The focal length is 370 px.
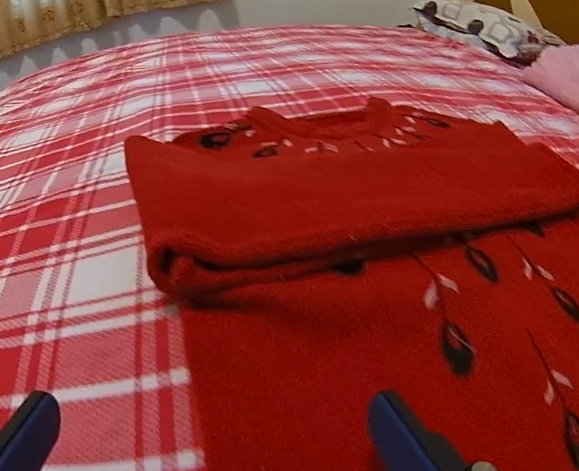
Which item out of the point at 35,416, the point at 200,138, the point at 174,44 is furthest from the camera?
the point at 174,44

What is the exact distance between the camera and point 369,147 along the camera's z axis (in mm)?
333

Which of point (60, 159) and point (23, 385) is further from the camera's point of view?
point (60, 159)

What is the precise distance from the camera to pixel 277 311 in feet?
0.558

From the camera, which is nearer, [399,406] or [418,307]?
[399,406]

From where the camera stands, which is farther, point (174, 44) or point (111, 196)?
point (174, 44)

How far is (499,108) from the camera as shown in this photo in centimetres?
49.3

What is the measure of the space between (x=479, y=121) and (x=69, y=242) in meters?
0.486

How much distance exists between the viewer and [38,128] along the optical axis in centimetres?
43.9

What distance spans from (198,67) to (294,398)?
64.5 centimetres

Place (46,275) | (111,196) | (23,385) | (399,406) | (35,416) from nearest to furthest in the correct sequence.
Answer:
(35,416) < (399,406) < (23,385) < (46,275) < (111,196)

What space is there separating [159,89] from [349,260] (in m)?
0.460

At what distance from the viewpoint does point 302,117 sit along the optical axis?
0.385 meters

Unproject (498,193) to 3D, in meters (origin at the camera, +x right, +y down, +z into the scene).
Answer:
(0.162, -0.037, 0.253)

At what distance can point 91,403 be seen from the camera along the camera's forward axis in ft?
0.447

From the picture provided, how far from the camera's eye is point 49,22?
1475mm

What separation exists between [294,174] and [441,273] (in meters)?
0.120

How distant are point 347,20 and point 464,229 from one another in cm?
226.5

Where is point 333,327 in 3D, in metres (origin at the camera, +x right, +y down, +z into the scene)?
(0.021, 0.041, 0.166)

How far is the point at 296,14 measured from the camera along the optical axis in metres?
1.938

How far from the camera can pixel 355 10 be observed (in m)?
1.995

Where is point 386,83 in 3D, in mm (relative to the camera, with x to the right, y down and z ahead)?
(154, -229, 517)

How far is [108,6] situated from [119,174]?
1.801 meters
